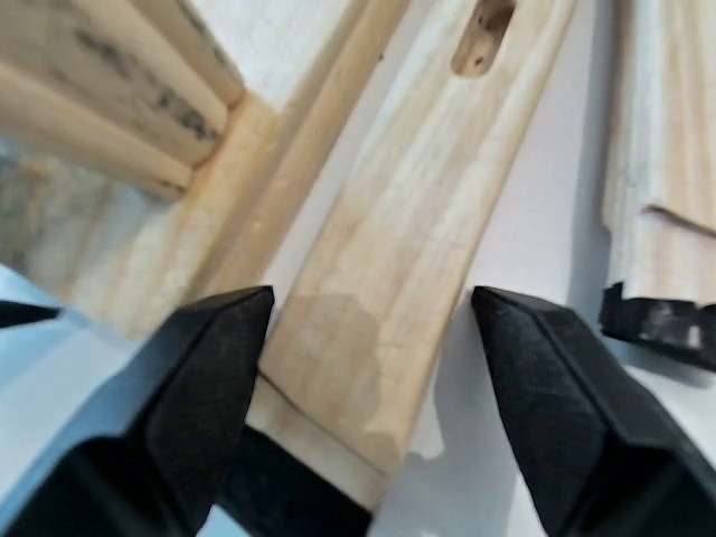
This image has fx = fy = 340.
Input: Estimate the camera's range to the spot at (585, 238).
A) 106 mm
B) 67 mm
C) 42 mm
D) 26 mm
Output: A)
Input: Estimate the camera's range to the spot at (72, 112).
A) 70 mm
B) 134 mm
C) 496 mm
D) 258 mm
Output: A)
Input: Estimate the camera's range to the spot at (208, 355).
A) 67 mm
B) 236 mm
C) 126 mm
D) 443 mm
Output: A)
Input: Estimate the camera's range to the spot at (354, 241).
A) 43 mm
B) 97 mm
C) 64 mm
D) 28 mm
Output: B)
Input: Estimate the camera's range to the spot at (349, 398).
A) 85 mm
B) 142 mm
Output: A)
